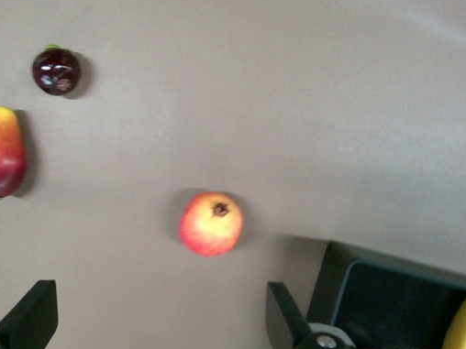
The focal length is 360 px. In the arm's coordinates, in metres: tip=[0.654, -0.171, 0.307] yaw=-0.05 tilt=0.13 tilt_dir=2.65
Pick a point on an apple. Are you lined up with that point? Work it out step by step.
Apple: pixel (212, 221)
Going straight down, the gripper lands at: (200, 212)
Offset right in the image ≈ 0.013 m
Offset up in the image ≈ -0.009 m
Image right, in the arm's axes = (cos(yaw), sin(yaw)) = (cos(-0.05), sin(-0.05)) = (0.999, -0.050)
Image up, in the arm's axes = (-sin(yaw), cos(yaw)) = (0.050, 0.999)
Move = offset right × image right + offset up × image up = 0.013 × (0.999, -0.050) + (-0.009) × (0.050, 0.999) = (0.013, -0.010) m
Goal = tip + move = (0.654, -0.171) + (0.013, -0.010) = (0.667, -0.181) m
Distance to move = √(0.013² + (-0.010)²) = 0.016 m
Lined up (within 0.02 m)? 0.016 < 0.02, so yes
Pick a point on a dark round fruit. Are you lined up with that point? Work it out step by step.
Dark round fruit: pixel (55, 68)
Going straight down, the gripper lands at: (200, 212)
Offset right in the image ≈ -0.179 m
Offset up in the image ≈ 0.178 m
Image right, in the arm's axes = (cos(yaw), sin(yaw)) = (cos(-0.05), sin(-0.05)) = (0.999, -0.050)
Image up, in the arm's axes = (-sin(yaw), cos(yaw)) = (0.050, 0.999)
Move = offset right × image right + offset up × image up = -0.179 × (0.999, -0.050) + 0.178 × (0.050, 0.999) = (-0.170, 0.187) m
Goal = tip + move = (0.654, -0.171) + (-0.170, 0.187) = (0.484, 0.016) m
Distance to move = √((-0.170)² + 0.187²) = 0.253 m
Lined up (within 0.02 m)? 0.253 ≥ 0.02, so no
